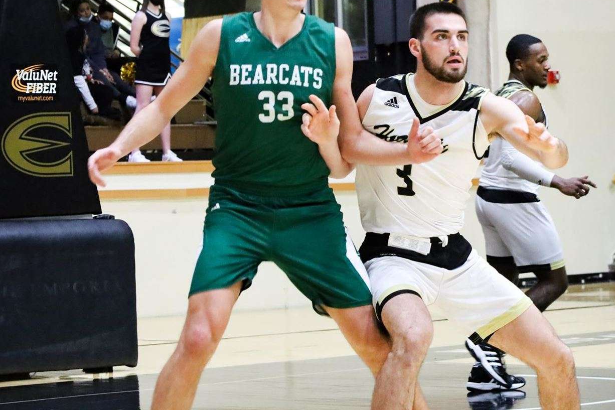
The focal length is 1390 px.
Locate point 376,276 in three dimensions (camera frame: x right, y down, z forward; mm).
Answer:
(238, 245, 4790)

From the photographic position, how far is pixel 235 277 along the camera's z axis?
4.56 m

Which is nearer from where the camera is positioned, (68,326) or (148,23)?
(68,326)

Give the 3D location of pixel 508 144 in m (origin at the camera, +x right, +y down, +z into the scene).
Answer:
(1.15, -0.34, 7.88)

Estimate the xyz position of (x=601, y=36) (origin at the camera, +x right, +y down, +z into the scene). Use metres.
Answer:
(3.56, -2.04, 16.63)

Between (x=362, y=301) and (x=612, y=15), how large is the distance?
12820mm

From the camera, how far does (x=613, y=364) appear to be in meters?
8.49

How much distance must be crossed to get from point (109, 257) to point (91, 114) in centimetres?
738

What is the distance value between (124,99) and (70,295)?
26.8 feet

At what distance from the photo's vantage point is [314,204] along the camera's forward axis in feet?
15.5

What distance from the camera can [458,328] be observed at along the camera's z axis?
11.8 meters

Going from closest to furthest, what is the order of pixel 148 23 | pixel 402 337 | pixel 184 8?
1. pixel 402 337
2. pixel 148 23
3. pixel 184 8

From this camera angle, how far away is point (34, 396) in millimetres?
7928

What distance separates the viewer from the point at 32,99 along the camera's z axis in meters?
8.56

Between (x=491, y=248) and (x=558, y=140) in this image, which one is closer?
(x=558, y=140)

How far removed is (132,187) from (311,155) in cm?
892

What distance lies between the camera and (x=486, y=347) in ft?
24.9

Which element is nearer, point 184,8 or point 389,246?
point 389,246

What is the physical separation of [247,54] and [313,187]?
1.65 ft

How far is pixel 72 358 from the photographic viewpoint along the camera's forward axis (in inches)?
336

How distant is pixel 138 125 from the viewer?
4.67 meters

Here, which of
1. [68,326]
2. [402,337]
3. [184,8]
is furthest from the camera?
[184,8]

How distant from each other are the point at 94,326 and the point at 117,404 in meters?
1.29
